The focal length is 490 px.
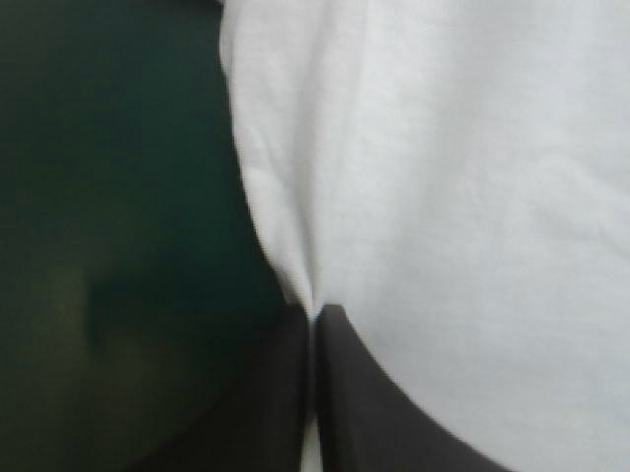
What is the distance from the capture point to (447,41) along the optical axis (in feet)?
0.42

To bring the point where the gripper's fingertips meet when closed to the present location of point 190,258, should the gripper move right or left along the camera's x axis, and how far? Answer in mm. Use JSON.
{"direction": "left", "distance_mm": 32}

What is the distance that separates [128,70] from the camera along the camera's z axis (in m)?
0.12

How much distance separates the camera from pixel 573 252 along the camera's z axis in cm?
13.0

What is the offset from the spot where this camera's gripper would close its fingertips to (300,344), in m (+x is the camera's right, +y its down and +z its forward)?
(-0.004, -0.005, -0.025)

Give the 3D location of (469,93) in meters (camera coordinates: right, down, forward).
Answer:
(0.042, -0.031, 0.129)

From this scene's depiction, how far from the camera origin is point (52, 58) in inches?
4.58

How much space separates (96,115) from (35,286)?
4.5cm

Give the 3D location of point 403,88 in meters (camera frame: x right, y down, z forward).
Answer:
(0.024, -0.033, 0.129)

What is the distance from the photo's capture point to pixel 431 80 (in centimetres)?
12.9

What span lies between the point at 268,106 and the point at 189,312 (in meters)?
0.06

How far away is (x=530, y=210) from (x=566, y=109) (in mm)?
29

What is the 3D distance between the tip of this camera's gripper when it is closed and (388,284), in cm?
2.3

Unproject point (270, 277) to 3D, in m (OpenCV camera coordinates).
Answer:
(-0.010, 0.017, 0.125)

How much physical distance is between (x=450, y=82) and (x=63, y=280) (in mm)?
111

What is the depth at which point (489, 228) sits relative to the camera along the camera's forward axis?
128 mm

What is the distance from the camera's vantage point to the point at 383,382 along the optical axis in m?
0.08

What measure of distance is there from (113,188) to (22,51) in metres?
0.04

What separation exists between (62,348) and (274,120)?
78mm

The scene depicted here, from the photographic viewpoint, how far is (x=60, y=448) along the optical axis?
0.12 meters

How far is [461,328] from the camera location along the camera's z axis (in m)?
0.13
